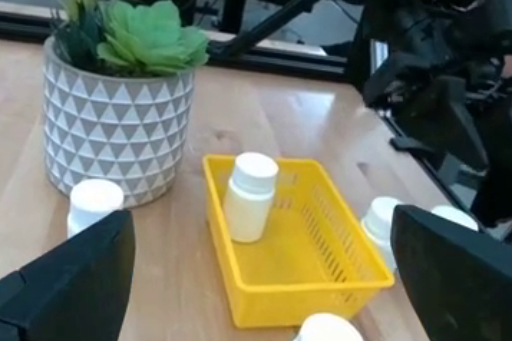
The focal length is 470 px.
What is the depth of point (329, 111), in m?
0.69
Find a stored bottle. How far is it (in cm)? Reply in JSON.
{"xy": [96, 195], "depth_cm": 32.0}
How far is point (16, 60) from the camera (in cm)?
64.4
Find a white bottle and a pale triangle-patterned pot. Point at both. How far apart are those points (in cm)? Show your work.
White bottle: pixel (253, 179), depth: about 37.9 cm
Pale triangle-patterned pot: pixel (116, 116), depth: about 36.7 cm
Difference in the image plane: about 12.0 cm
Depth difference = 37.9 - 36.7 = 1.2 cm
Total distance = sqrt(difference in the image plane^2 + depth difference^2) = sqrt(12.0^2 + 1.2^2) = 12.1 cm
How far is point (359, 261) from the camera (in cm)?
34.9
